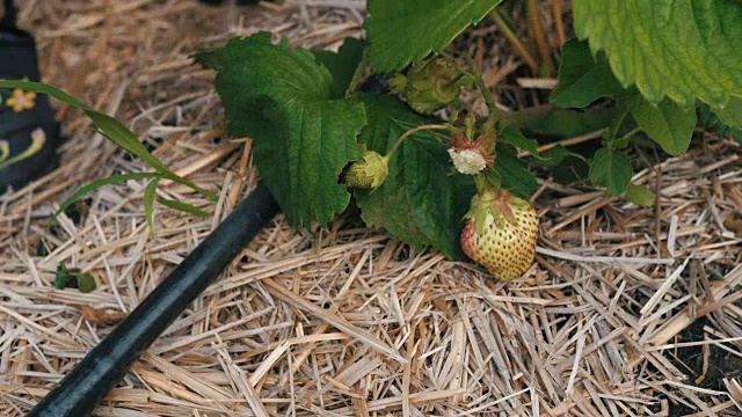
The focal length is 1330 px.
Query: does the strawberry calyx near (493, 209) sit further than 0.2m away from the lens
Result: yes
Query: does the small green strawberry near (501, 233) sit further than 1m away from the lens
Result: no
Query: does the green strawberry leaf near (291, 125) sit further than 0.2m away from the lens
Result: yes
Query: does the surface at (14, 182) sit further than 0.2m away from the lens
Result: yes
